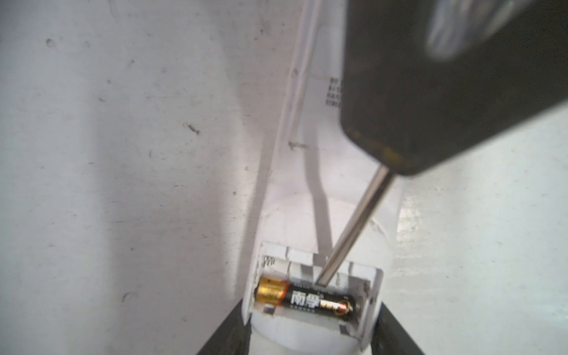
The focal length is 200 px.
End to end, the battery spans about 4.0 cm.
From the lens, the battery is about 7.8 cm away.
